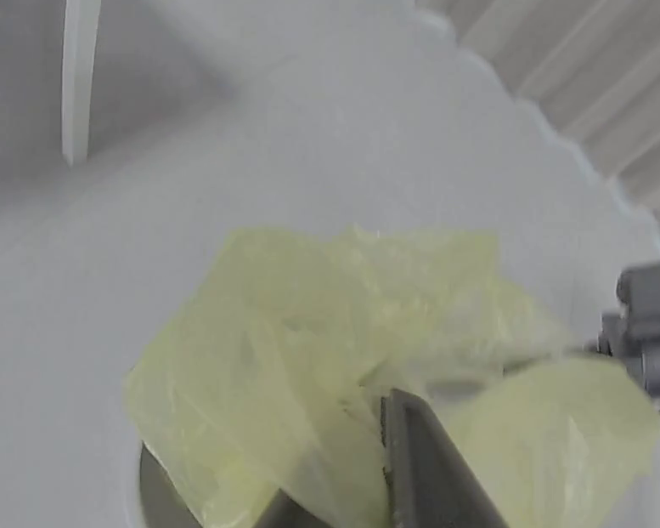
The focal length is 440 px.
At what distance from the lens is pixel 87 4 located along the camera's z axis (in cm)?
33.4

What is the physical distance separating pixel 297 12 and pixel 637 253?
1153mm

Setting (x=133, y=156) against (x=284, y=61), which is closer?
(x=133, y=156)

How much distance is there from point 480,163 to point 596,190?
0.52 metres

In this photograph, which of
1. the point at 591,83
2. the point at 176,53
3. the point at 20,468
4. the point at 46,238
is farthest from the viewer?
the point at 591,83

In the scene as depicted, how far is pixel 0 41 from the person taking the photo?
1.732 ft

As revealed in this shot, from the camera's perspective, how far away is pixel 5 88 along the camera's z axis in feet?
1.68

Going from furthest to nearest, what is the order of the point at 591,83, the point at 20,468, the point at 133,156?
the point at 591,83
the point at 133,156
the point at 20,468

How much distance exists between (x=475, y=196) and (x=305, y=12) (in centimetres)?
56.5

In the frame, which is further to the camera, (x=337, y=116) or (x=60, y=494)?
(x=337, y=116)

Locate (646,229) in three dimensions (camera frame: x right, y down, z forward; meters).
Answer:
(1.027, -0.070, 1.225)

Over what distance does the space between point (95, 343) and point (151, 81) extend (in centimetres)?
40.9

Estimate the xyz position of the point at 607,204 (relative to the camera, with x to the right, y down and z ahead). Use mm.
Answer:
(829, -150, 1160)

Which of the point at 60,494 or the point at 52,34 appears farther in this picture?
the point at 52,34

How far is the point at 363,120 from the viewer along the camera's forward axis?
32.34 inches

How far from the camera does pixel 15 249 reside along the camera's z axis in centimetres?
45.9

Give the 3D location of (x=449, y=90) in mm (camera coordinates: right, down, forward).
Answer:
(303, -431, 1022)

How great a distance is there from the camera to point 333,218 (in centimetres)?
69.5

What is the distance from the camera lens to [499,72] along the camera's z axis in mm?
1170

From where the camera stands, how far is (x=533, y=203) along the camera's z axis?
38.25 inches

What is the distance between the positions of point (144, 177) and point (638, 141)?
128.1 cm

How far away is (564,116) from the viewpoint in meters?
1.16

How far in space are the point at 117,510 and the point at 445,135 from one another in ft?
2.89
